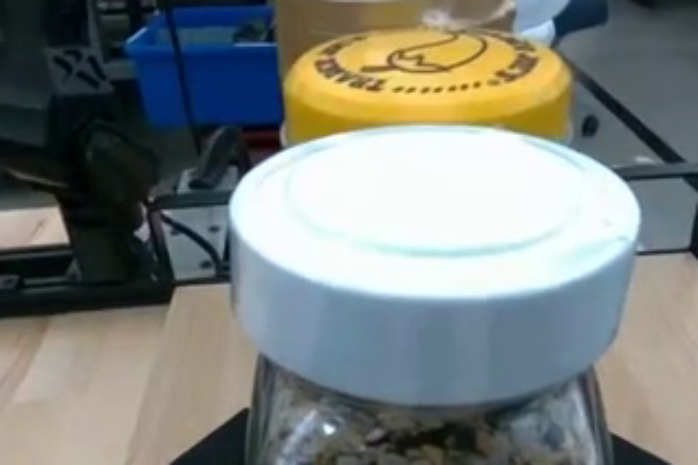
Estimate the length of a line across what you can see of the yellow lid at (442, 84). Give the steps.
Actual span ~ 4.7 cm
Edges: (285, 86), (571, 84)
Span in the image = sqrt((571 - 285)**2 + (86 - 84)**2) = 286 px
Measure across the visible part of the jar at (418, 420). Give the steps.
Actual span ~ 4.1 cm
Edges: (252, 420), (604, 420)
Span in the image = 604 - 252 = 352 px
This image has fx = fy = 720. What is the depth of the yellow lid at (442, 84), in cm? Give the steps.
Depth = focal length * actual span / span in the image = 720 * 4.7 / 286 = 11.8 cm
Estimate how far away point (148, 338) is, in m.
0.499
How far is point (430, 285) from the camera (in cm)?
6.7
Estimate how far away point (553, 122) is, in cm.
11.3
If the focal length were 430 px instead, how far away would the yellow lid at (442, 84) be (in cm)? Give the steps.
Depth = focal length * actual span / span in the image = 430 * 4.7 / 286 = 7.1 cm
